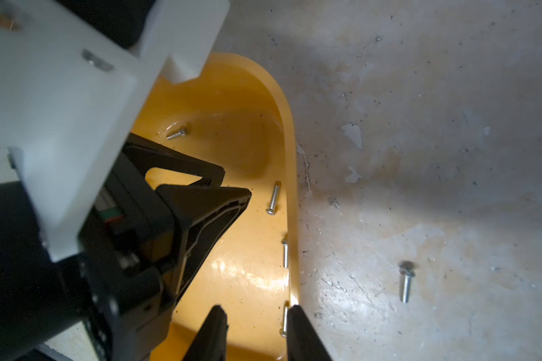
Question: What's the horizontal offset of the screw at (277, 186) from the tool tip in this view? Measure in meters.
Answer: Right: 0.026 meters.

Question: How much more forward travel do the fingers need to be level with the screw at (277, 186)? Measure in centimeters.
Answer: 10.7 centimeters.

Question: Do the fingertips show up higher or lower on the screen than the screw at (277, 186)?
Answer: Lower.

